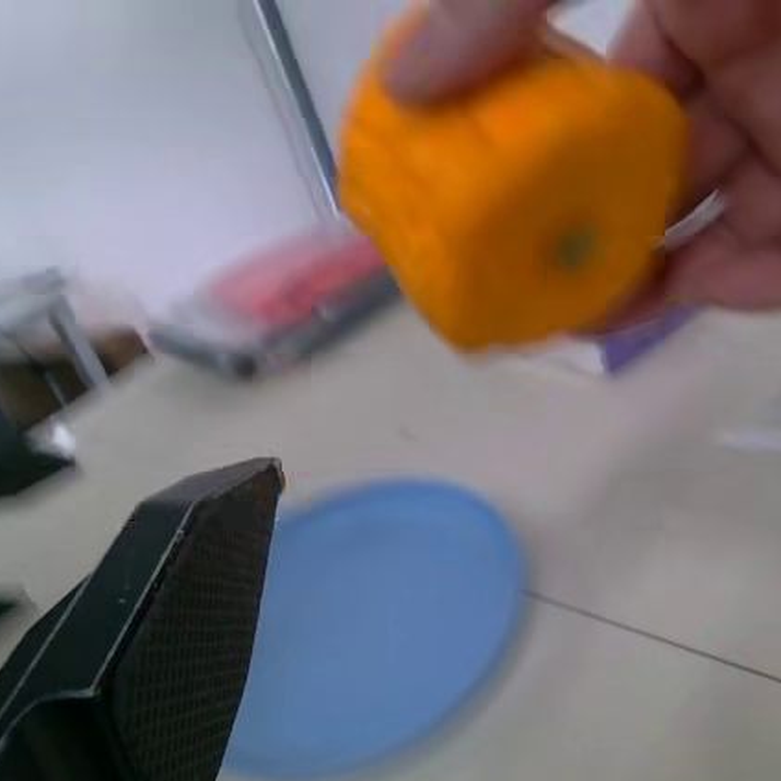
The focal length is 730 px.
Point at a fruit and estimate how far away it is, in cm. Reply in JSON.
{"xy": [509, 183], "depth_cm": 12.5}
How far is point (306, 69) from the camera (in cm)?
88.5
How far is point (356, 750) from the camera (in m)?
0.316
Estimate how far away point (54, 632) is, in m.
0.062
